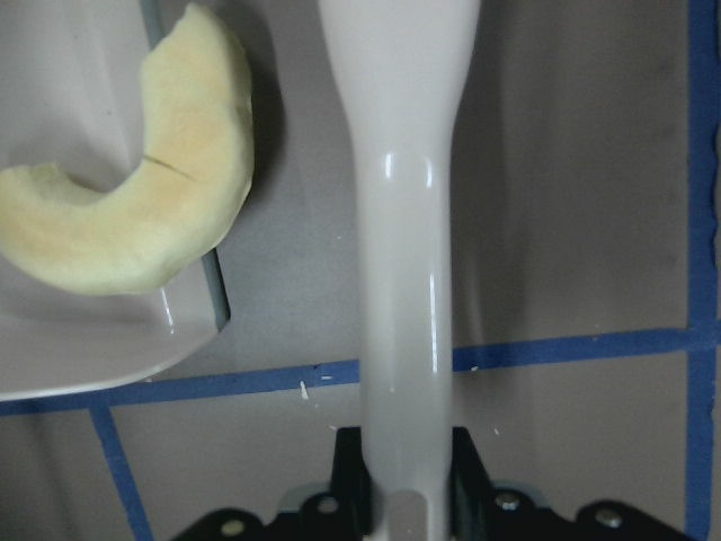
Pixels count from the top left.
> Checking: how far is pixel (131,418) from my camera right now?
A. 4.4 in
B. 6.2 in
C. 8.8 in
C.
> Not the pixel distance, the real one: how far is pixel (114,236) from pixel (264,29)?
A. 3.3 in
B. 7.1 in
A.
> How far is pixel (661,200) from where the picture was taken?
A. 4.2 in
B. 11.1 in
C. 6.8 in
C.
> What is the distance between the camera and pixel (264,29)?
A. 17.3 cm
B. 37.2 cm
A.
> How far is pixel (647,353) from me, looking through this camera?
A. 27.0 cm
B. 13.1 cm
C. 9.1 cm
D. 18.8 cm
D.
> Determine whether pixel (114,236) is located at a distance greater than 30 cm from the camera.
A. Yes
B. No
B.
